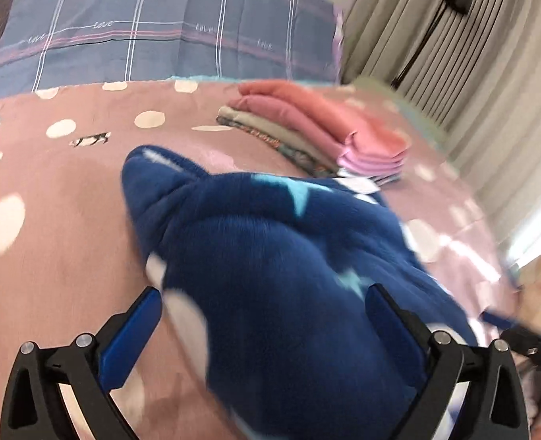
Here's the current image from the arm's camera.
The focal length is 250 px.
The camera's distance to the spot at pixel (296, 13) comes out to 31 inches.
Of the pair the spot at pixel (110, 65) and the spot at pixel (291, 141), the one farther out is the spot at pixel (110, 65).
Measured from the camera, the spot at pixel (130, 319) is 3 inches away.
The camera is separated from the spot at pixel (381, 309) by 4 inches.
The spot at pixel (275, 157) lies at roughly 13 inches from the camera.
The distance of the spot at pixel (381, 309) from the spot at pixel (110, 65) is about 32 inches.
